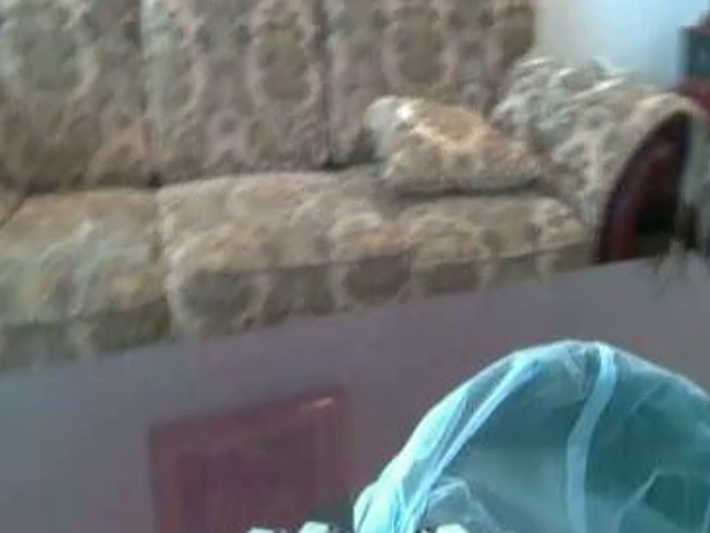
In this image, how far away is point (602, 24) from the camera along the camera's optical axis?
100.72 inches

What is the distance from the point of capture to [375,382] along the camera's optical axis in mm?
904

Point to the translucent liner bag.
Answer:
(627, 479)

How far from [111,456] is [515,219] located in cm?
113.7

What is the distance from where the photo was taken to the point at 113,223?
151.7cm

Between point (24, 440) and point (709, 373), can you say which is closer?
point (24, 440)

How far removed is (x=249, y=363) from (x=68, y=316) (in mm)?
517

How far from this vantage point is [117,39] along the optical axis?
1746 millimetres

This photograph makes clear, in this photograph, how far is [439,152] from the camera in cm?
167.8

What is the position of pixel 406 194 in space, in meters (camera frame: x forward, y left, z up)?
(1.678, -0.131, 0.141)

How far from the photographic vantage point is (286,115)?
6.224 feet

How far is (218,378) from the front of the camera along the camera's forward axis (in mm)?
906

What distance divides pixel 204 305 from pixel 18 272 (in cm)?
38.1

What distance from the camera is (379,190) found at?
1.749m

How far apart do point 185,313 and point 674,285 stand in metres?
0.969

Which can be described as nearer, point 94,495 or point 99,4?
point 94,495

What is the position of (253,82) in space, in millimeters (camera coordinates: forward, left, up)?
(1858, 301, 402)
